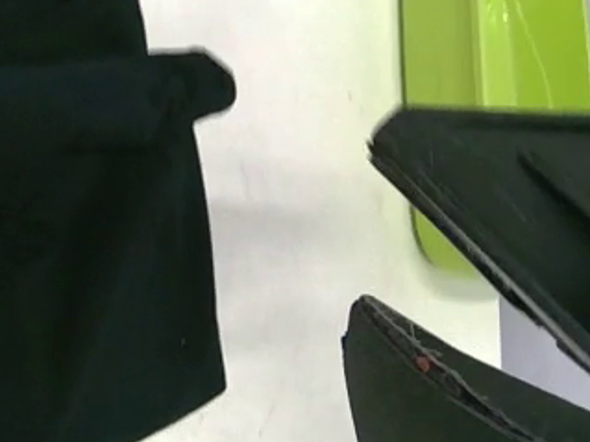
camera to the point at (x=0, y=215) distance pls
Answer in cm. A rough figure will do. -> 32
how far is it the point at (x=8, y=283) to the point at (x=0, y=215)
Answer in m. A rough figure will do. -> 0.03
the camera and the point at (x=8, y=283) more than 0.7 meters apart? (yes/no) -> No
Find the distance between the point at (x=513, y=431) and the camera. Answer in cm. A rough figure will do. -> 8
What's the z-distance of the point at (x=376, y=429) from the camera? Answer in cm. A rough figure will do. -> 13
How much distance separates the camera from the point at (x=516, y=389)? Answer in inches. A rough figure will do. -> 4
